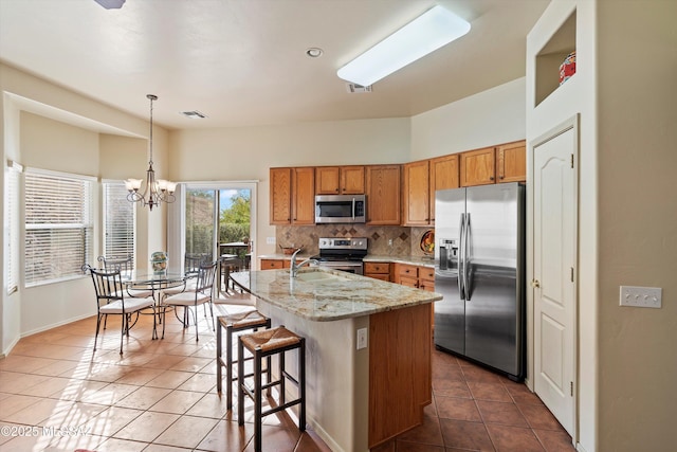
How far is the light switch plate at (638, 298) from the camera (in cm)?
182.7
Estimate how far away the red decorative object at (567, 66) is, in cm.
234.0
